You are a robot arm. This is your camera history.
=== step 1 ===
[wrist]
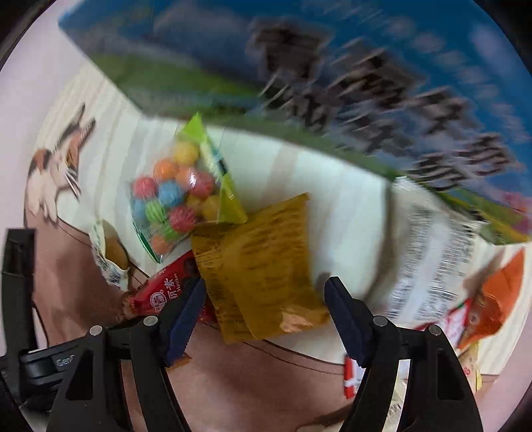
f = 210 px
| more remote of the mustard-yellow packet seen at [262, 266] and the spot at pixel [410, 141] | The mustard-yellow packet seen at [262, 266] |
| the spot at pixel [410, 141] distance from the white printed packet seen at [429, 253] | 6 centimetres |
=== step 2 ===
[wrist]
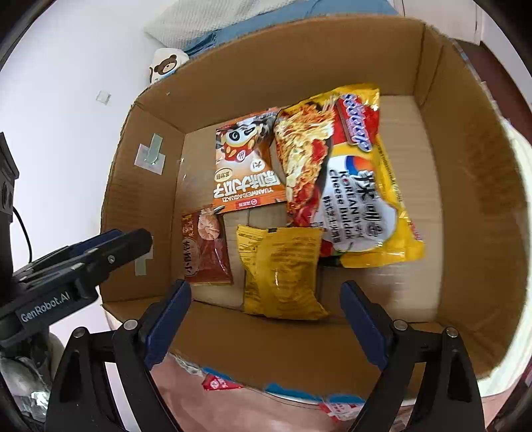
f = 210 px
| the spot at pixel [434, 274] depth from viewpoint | 13 centimetres |
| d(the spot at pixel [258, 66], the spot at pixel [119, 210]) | 21 centimetres |
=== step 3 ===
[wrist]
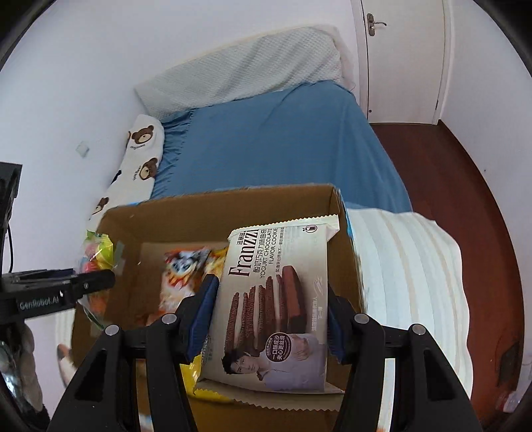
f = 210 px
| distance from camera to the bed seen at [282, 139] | 92 centimetres |
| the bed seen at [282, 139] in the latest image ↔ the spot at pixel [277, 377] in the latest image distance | 97 centimetres |
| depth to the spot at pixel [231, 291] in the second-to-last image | 20 centimetres |
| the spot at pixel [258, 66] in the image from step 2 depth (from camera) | 16 centimetres |
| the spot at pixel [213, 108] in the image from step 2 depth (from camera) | 22 centimetres |
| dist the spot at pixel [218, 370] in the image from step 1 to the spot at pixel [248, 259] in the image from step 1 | 12 centimetres |
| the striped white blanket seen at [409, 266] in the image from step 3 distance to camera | 24 centimetres |
